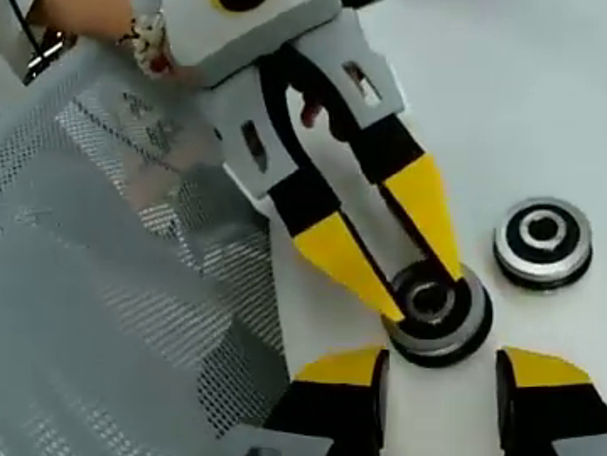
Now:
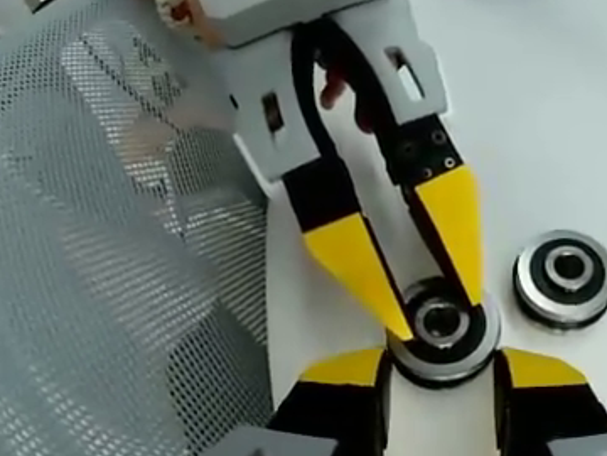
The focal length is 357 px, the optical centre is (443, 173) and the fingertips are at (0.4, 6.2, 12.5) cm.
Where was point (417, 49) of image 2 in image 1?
[370, 60]
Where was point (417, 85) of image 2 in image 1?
[374, 91]
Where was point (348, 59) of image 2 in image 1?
[311, 80]
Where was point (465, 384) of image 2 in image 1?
[460, 361]
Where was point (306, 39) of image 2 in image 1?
[270, 69]
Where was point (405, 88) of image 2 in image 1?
[365, 96]
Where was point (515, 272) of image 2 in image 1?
[494, 243]
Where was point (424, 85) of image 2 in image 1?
[380, 90]
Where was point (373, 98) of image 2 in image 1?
[339, 110]
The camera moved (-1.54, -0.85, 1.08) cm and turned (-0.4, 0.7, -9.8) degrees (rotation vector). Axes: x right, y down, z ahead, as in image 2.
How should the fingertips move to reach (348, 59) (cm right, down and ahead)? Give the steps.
Match in image 1: (311, 80)
Lens distortion: too large to triangulate
Depth by eye: about 13.9 cm
Right of the camera: about -4.0 cm
Down from the camera: about -4.7 cm
Offset = (right, down, depth) - fingertips = (-4.0, -4.7, 13.9) - (0.4, 6.2, 12.5) = (-4.4, -10.9, 1.4) cm
If I closed now, would that point be between the fingertips? no
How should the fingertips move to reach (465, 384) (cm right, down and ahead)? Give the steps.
Match in image 1: (460, 361)
Lens distortion: too large to triangulate
Depth by eye: about 11.8 cm
Right of the camera: about 0.8 cm
Down from the camera: about 7.9 cm
Offset = (right, down, depth) - fingertips = (0.8, 7.9, 11.8) - (0.4, 6.2, 12.5) = (0.4, 1.7, -0.7) cm
If I closed now, would that point be between the fingertips? maybe
